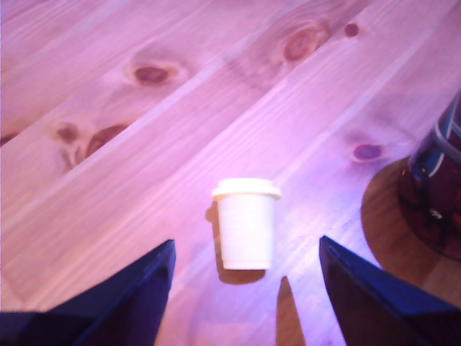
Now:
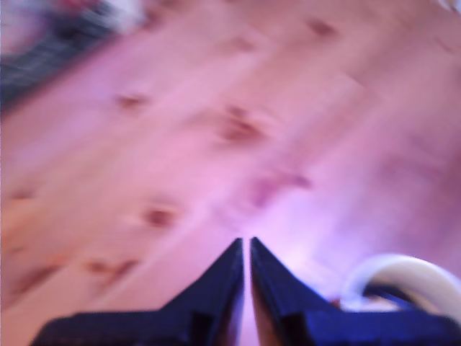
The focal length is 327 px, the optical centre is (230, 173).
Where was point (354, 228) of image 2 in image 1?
[429, 82]
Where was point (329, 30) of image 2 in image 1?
out of view
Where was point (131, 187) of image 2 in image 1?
[113, 39]
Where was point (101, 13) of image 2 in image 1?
out of view
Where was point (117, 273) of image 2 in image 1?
[94, 141]
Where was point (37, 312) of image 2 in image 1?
out of view
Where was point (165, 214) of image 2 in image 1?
[159, 71]
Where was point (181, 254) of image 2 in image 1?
[184, 117]
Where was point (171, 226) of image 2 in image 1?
[168, 84]
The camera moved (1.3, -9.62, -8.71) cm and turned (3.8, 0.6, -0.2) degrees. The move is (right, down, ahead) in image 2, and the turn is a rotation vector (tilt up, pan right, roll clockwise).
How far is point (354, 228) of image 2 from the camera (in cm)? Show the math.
Match in image 1: (429, 82)
Lens distortion: small
Without the rotation = (429, 82) rotated by (-3.8, -0.6, 0.2) degrees = (422, 106)
Disparity in y = 106 - 228 = -122 px
Pixels from centre = 106 - 173 = -67 px
Depth = (focal length × move down - pixels from centre × move ahead) / disparity = (327 × (-9.62) - (-67) × (-8.71)) / (-122) = (-3145.74 - 583.57) / (-122) = -3729.31 / (-122) = 30.6 cm
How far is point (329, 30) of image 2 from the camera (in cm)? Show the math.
Match in image 1: out of view, so can't triangulate
Depth by eye ≈ 43.2 cm
